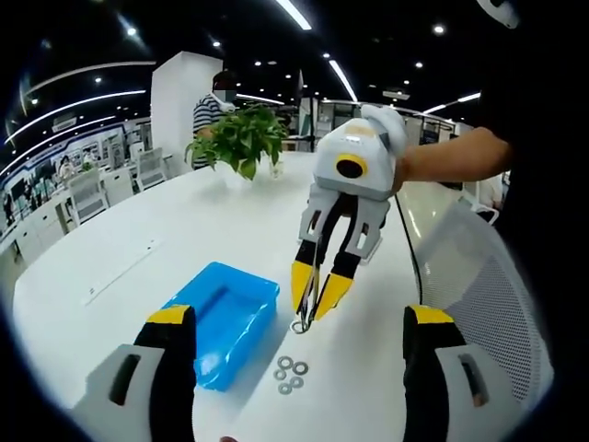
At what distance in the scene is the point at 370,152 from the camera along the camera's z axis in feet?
0.445

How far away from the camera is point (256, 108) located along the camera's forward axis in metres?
0.650

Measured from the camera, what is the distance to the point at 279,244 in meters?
0.429

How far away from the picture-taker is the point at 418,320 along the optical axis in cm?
7.7

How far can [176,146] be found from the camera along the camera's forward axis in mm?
2470

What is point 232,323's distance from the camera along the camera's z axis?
0.239m

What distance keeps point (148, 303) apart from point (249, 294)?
0.632ft

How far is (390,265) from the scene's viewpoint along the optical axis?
0.366m

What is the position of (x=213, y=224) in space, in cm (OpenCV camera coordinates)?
(-23.5, 0.6, 50.3)

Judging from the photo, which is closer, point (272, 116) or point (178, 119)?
point (272, 116)

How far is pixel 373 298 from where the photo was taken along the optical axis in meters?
0.290

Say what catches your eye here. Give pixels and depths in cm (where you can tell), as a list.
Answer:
- tweezers (310, 298)
- washers (290, 374): 18.0 cm
- container (225, 318): 24.6 cm

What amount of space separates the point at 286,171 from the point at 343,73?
14.258ft

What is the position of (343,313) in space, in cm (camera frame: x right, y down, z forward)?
(6.8, 13.8, 26.7)

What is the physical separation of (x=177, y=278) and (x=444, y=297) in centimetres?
50.9

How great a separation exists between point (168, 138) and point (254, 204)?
9.807 feet

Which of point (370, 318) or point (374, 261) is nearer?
point (370, 318)

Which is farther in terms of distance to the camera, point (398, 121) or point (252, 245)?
point (252, 245)
